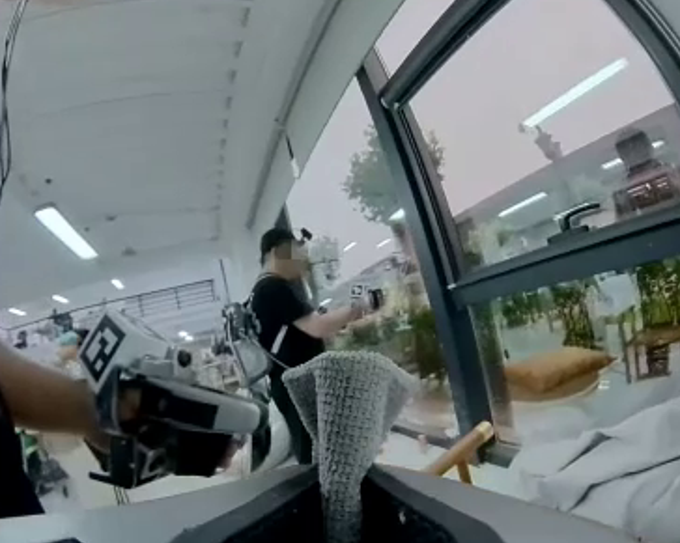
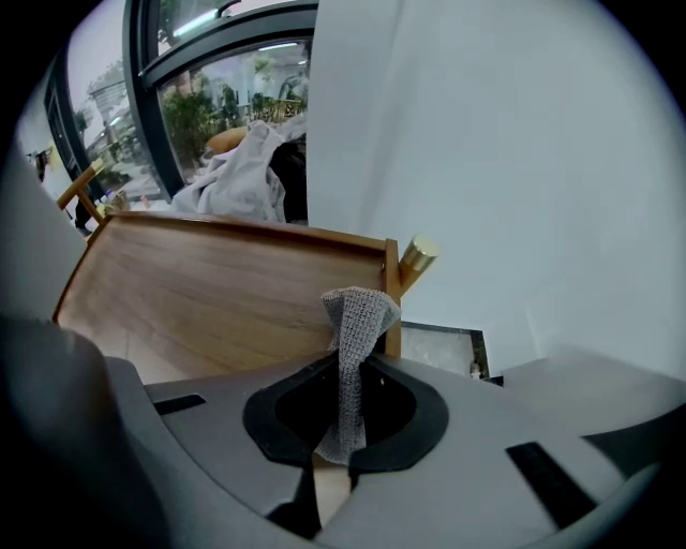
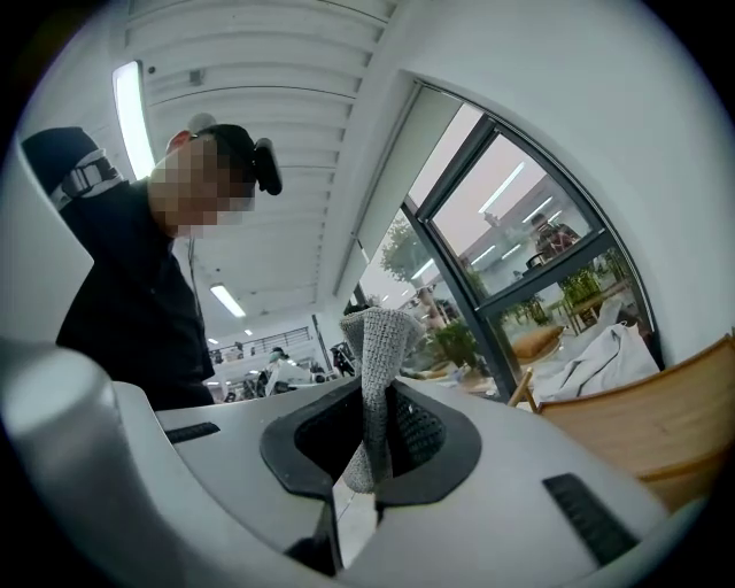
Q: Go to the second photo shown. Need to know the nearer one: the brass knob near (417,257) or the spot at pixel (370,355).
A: the spot at pixel (370,355)
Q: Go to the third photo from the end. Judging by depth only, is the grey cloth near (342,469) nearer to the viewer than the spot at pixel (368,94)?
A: yes
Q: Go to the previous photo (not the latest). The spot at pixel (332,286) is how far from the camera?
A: approx. 13.5 centimetres
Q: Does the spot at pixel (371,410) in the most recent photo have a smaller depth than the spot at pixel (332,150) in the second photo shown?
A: yes
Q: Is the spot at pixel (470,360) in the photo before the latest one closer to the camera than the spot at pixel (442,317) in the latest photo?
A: yes
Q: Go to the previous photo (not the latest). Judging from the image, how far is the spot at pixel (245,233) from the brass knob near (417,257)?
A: approx. 17.0 centimetres
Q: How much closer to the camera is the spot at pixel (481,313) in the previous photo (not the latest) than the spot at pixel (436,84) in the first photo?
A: 32.3 centimetres
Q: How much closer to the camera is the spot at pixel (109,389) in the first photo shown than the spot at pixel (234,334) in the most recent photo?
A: 323.5 centimetres
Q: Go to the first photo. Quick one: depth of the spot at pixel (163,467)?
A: approx. 19.4 centimetres
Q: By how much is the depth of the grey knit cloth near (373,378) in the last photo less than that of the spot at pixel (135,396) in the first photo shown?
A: 8.8 centimetres
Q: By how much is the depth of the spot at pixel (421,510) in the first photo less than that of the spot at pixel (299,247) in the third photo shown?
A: 243.2 centimetres
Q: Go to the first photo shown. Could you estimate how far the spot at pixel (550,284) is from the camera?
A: approx. 65.0 centimetres
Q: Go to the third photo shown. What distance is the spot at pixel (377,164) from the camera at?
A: approx. 142.8 centimetres
